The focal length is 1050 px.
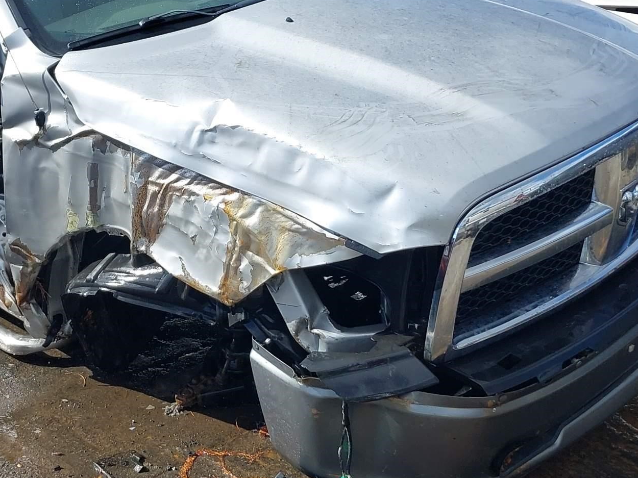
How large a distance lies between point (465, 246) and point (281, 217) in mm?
461

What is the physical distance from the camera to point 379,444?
9.11 feet

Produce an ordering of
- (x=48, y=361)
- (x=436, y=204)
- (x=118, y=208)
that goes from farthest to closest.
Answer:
(x=48, y=361)
(x=118, y=208)
(x=436, y=204)

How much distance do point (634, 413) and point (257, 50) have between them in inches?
76.4

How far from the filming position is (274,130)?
109 inches

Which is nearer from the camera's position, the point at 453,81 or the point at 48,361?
the point at 453,81

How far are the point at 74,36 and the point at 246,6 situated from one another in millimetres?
623

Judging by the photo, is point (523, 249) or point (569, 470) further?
point (569, 470)

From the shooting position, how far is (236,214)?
2.75m

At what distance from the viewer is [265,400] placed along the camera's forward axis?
285cm

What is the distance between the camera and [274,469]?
11.7 feet

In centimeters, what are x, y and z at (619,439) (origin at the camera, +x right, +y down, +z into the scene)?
(103, 69, 380)

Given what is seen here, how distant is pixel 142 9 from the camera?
141 inches

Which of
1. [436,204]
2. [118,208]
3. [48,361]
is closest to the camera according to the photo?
[436,204]

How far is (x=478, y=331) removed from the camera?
2.83 metres

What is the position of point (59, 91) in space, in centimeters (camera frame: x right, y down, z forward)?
(-81, -46, 320)

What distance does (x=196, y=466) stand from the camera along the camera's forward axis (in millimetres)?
3592

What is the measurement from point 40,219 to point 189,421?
992mm

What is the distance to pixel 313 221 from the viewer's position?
2.63m

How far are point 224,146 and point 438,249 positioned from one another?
2.09 ft

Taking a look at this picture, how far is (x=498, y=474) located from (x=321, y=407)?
0.53 m

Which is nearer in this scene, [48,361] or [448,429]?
[448,429]

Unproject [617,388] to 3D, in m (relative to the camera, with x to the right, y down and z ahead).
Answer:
(0.84, 0.42, 3.10)
